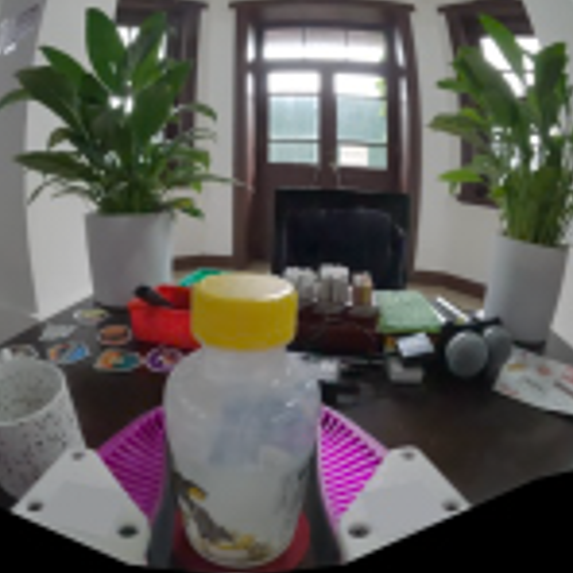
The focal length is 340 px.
The distance between the camera and the spot at x=296, y=21 comes out to 2.88 meters.
The camera is separated from the spot at x=195, y=44 by 2.74 meters.
Looking through the camera, the spot at x=300, y=118 is about 3.24 meters away.
Checking the spot at x=83, y=257 against the spot at x=180, y=532, the farther from the camera turns out to be the spot at x=83, y=257.
Looking through the camera, the spot at x=346, y=106 is about 3.14 meters away.
The spot at x=234, y=207 is at a depth of 3.25 meters.
